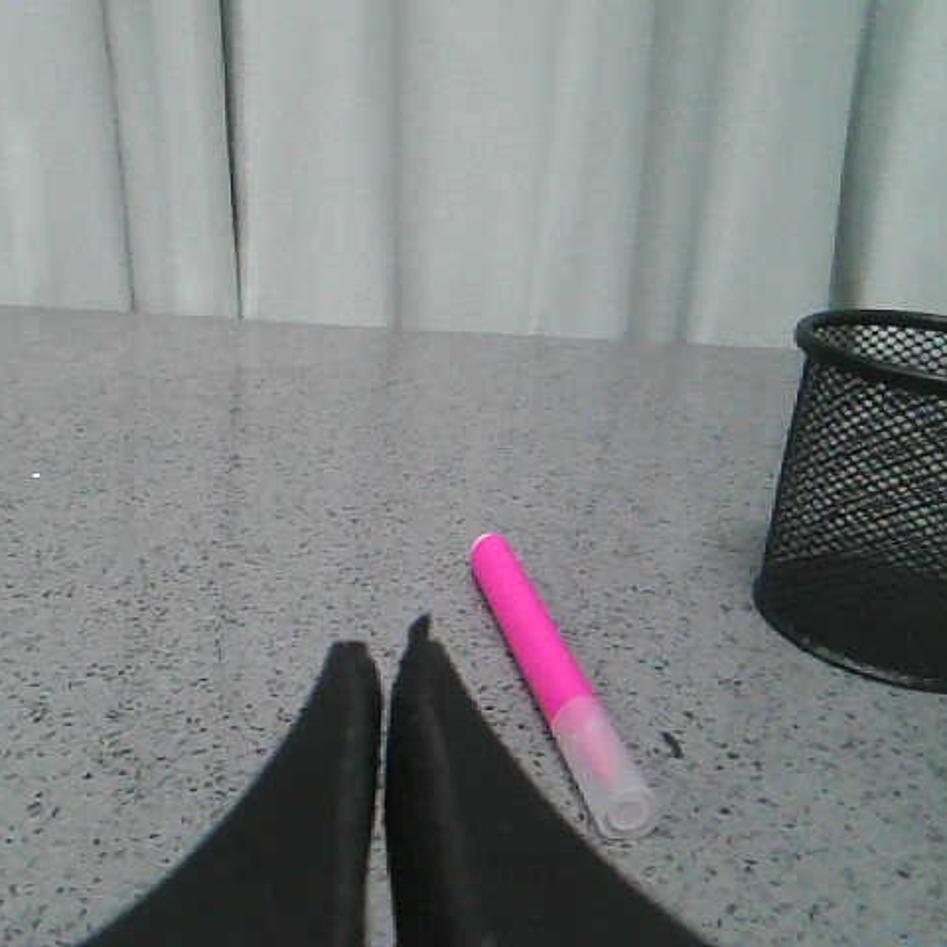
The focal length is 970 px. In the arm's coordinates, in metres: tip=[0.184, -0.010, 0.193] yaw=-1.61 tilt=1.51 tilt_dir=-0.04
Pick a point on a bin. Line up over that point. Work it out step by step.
Bin: at (908, 498)
Spot straight below the gripper: below the image
Error right in the image ≈ 0.156 m
Error up in the image ≈ 0.157 m
Image right, in the arm's axes = (cos(yaw), sin(yaw)) = (cos(-1.61), sin(-1.61)) = (-0.039, -0.999)
Image up, in the arm's axes = (-sin(yaw), cos(yaw)) = (0.999, -0.039)
Move = error right · image right + error up · image up = 0.156 · (-0.039, -0.999) + 0.157 · (0.999, -0.039) = (0.151, -0.162) m
Target = tip + move = (0.184, -0.010) + (0.151, -0.162) = (0.335, -0.172) m
Length of the move = √(0.151² + (-0.162)²) = 0.221 m
Lined up before moving (within 0.02 m)? 0.221 ≥ 0.02, so no
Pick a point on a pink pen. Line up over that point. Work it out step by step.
Pink pen: at (553, 677)
Spot straight below the gripper: below the image
Error right in the image ≈ 0.053 m
Error up in the image ≈ 0.124 m
Image right, in the arm's axes = (cos(yaw), sin(yaw)) = (cos(-1.61), sin(-1.61)) = (-0.039, -0.999)
Image up, in the arm's axes = (-sin(yaw), cos(yaw)) = (0.999, -0.039)
Move = error right · image right + error up · image up = 0.053 · (-0.039, -0.999) + 0.124 · (0.999, -0.039) = (0.122, -0.058) m
Target = tip + move = (0.184, -0.010) + (0.122, -0.058) = (0.306, -0.068) m
Length of the move = √(0.122² + (-0.058)²) = 0.135 m
Lined up before moving (within 0.02 m)? 0.135 ≥ 0.02, so no
